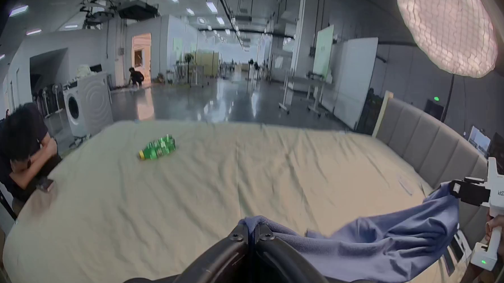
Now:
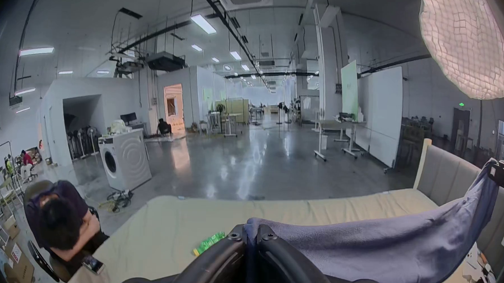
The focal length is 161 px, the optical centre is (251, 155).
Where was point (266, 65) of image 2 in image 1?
[242, 20]
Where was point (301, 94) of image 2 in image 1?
[274, 53]
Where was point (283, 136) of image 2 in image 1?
[250, 92]
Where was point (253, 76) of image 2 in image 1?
[227, 30]
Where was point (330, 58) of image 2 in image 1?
[310, 23]
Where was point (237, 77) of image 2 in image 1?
[211, 31]
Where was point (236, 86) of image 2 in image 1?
[208, 40]
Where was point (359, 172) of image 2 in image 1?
[321, 127]
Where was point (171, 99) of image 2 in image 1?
[139, 51]
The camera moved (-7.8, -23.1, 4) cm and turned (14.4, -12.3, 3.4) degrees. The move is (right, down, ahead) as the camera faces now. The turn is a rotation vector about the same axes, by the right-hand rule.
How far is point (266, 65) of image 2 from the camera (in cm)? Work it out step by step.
Same point in image 1: (242, 20)
Lens distortion: too large to triangulate
Depth ≈ 666.8 cm
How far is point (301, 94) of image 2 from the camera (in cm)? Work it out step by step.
Same point in image 1: (274, 53)
Lens distortion: too large to triangulate
Depth ≈ 645.4 cm
